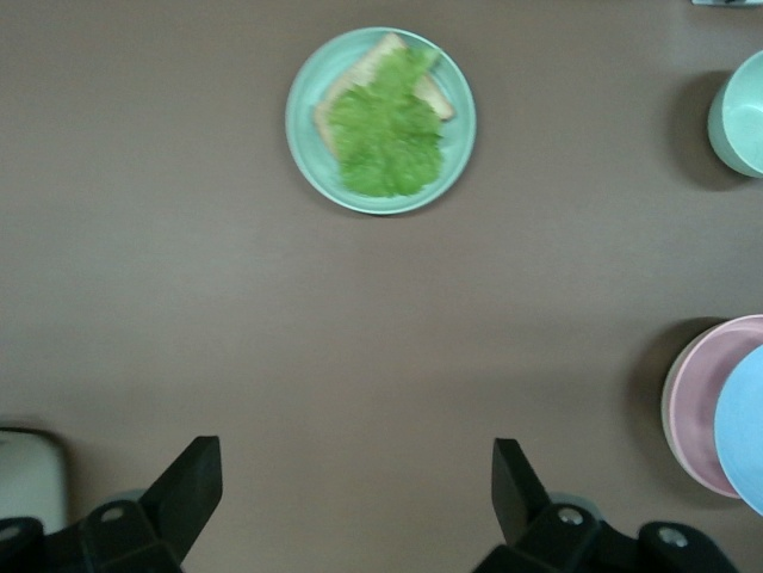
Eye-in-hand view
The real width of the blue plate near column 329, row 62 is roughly 8.0 inches.
